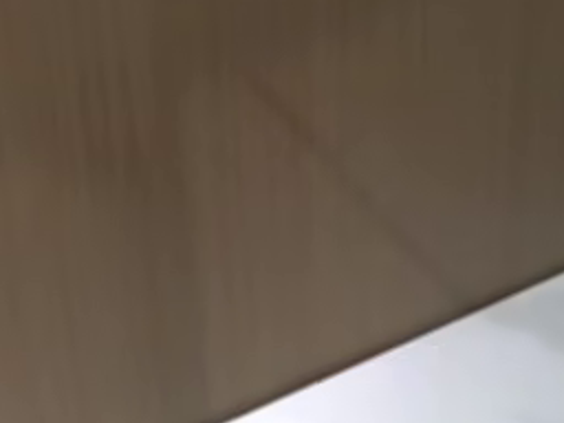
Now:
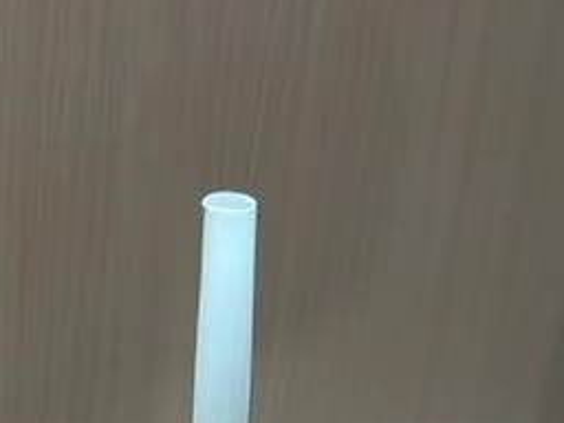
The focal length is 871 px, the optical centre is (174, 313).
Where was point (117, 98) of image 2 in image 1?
out of view
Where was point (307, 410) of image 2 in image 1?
[369, 139]
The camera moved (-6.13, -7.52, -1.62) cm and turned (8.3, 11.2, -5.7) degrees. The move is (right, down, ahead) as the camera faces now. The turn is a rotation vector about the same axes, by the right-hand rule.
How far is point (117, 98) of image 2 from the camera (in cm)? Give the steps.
Match in image 1: out of view, so can't triangulate
Depth ≈ 36.0 cm
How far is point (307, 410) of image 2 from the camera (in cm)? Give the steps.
Match in image 1: (369, 139)
Lens distortion: small
Without the rotation = (369, 139) rotated by (-8.3, -11.2, 5.7) degrees = (203, 281)
Parallax in y = 281 - 410 = -129 px
Pixels from centre = 281 - 313 = -32 px
Depth = (focal length · move down - pixels from centre · move ahead) / parallax = (871 · (-7.52) - (-32) · (-1.62)) / (-129) = (-6549.92 - 51.84) / (-129) = -6601.76 / (-129) = 51.2 cm
